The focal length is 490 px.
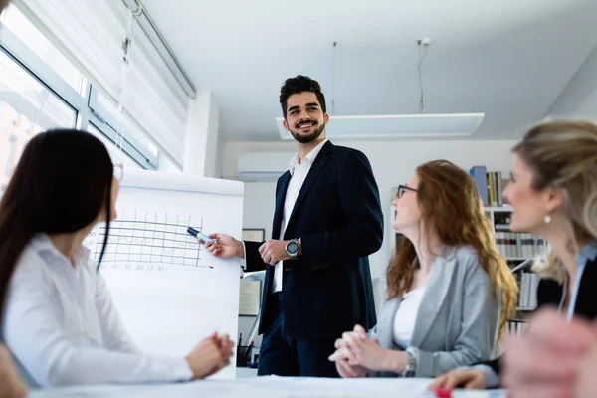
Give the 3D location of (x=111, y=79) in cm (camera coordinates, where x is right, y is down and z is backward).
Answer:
(-99, -63, -257)

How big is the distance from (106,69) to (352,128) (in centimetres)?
159

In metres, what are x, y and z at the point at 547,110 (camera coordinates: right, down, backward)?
(2.16, -0.76, -4.22)

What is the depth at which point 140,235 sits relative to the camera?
1714mm

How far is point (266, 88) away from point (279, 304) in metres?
2.52

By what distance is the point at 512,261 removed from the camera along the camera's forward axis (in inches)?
166

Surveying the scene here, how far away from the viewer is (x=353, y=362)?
1.10 metres

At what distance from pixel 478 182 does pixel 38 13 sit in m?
3.55

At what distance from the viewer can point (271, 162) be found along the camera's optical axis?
15.5 feet

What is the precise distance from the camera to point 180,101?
12.0 ft

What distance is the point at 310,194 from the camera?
1686 mm

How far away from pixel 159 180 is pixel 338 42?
189cm

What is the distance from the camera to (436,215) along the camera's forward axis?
1.27 meters

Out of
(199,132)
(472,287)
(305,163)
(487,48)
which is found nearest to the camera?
(472,287)

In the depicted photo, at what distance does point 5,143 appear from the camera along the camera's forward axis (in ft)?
6.09

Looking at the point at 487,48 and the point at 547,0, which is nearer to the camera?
the point at 547,0

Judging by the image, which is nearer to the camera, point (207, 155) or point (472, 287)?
point (472, 287)

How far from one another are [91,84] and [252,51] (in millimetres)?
1192

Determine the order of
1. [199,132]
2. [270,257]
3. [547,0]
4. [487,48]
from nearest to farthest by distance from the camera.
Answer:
[270,257]
[547,0]
[487,48]
[199,132]

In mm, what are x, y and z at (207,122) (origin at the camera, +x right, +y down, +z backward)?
(-733, -613, -3922)

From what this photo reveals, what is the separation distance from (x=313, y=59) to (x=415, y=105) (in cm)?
115

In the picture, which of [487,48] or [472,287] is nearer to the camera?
[472,287]

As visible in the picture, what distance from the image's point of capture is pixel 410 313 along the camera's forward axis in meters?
1.23
